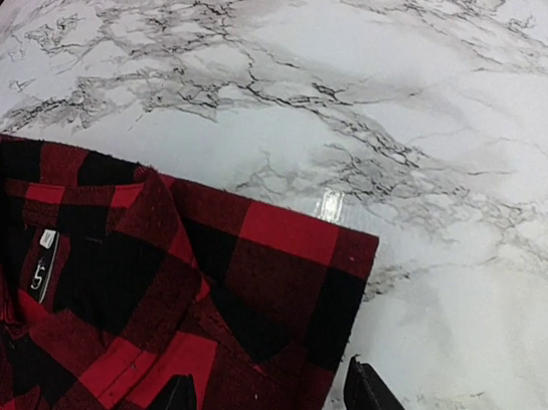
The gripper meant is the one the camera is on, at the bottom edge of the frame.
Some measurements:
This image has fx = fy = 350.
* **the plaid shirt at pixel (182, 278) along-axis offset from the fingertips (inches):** 2.0
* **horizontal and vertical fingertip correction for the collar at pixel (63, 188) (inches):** 3.9 to the left, then 1.3 up
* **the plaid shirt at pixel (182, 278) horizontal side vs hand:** left
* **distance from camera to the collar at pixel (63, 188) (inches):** 6.1
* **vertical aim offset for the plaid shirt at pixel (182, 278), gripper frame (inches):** 0.2 up
